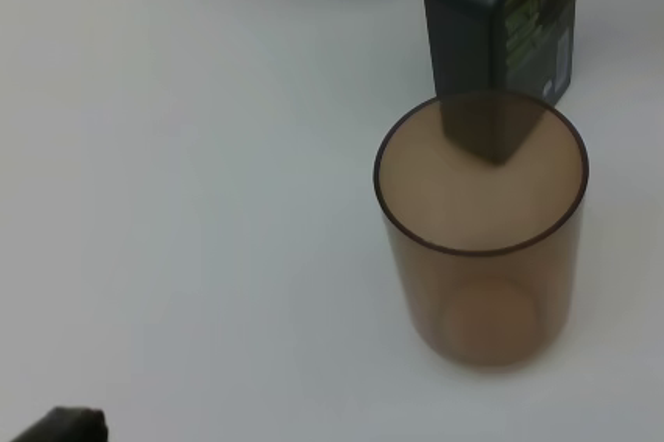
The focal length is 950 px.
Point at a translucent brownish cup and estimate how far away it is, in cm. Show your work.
Position in the image: (479, 171)
Edge pixels: (455, 359), (492, 93)
Apparent size = sqrt((492 - 455)**2 + (359 - 93)**2) = 269 px
Physical size ~ 10.4 cm
Depth = focal length * physical size / apparent size = 950 * 10.4 / 269 = 36.7 cm
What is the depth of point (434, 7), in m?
0.382
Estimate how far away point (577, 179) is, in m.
0.324
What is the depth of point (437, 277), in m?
0.326
